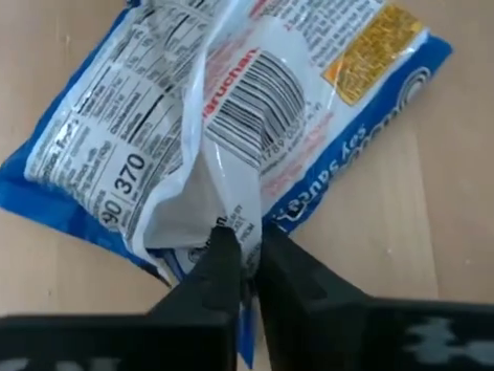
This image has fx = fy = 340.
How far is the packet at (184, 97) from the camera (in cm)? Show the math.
Actual size ~ 9.1 cm
Opposite edges: (107, 35), (316, 205)
Apparent size = sqrt((316 - 107)**2 + (205 - 35)**2) = 269 px
Depth = focal length * actual size / apparent size = 340 * 9.1 / 269 = 11.5 cm
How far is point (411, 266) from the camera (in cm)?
10.5
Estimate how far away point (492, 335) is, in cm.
3.5
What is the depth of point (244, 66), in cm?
10.6
